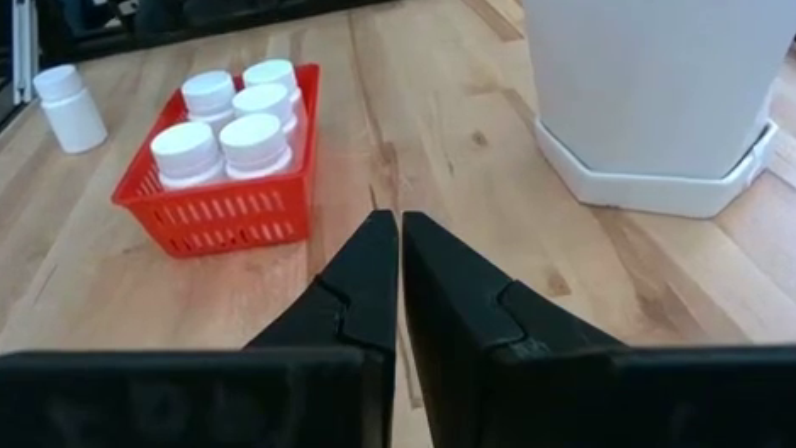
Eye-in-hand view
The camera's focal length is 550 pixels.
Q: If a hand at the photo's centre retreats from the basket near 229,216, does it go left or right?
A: Right.
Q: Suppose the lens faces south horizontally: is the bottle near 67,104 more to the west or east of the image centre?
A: East.
